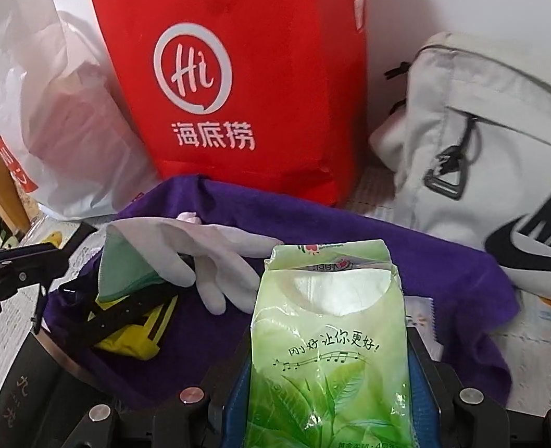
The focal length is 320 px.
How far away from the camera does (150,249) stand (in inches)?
9.40

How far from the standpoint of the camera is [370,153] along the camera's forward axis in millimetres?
350

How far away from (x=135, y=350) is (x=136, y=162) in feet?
0.787

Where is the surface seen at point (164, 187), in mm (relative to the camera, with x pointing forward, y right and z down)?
(338, -123, -41)

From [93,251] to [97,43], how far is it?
30.1cm

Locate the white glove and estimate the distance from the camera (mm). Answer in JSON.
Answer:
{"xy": [210, 252], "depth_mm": 242}

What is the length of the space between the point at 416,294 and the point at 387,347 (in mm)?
155

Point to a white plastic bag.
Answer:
[44,106]

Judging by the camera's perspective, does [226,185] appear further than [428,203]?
Yes

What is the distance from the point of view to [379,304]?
0.328ft

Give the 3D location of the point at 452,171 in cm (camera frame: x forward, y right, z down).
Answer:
(20.6, 12.7, -4.1)

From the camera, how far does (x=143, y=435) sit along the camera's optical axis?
0.214 feet

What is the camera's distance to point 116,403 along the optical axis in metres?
0.211

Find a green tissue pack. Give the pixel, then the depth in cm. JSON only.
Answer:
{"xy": [325, 366], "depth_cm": 9.1}

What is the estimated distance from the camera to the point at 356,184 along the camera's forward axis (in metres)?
0.331

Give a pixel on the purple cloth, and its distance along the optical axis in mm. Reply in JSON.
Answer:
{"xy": [455, 283], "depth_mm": 211}

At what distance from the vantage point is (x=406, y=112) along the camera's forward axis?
236 millimetres

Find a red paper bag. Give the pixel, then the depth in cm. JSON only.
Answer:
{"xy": [241, 70], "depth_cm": 22.2}

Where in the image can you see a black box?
(38, 398)

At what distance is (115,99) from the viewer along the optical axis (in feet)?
1.220

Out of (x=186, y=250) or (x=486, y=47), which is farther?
(x=186, y=250)

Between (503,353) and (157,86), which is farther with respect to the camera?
(157,86)

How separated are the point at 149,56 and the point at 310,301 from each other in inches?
10.25
